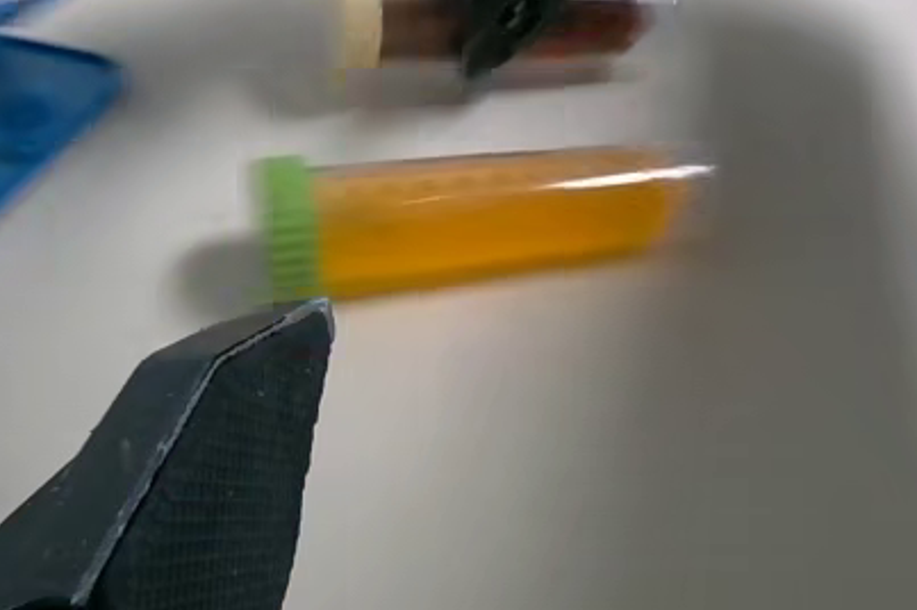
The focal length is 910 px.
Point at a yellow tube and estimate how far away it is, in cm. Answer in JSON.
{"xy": [374, 228], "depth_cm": 20.9}
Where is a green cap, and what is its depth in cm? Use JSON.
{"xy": [287, 203], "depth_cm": 19.9}
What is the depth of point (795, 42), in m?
0.361
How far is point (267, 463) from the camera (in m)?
0.080
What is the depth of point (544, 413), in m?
0.199
